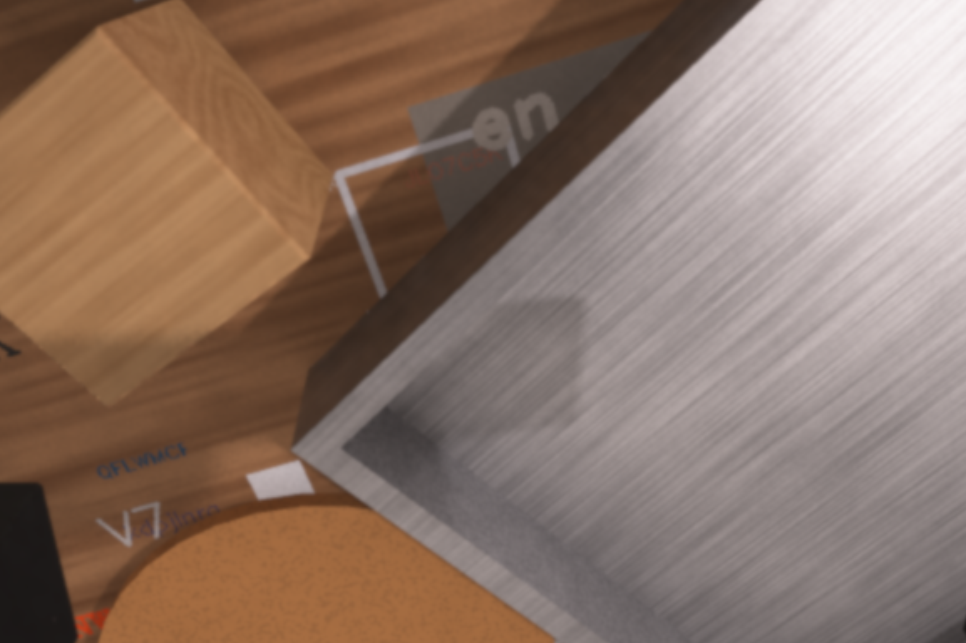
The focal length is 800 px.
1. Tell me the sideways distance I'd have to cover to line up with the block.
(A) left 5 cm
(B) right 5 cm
A
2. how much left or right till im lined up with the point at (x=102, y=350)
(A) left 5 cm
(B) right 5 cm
A
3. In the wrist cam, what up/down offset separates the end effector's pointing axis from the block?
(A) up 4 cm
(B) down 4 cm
A
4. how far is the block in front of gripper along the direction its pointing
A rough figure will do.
2 cm
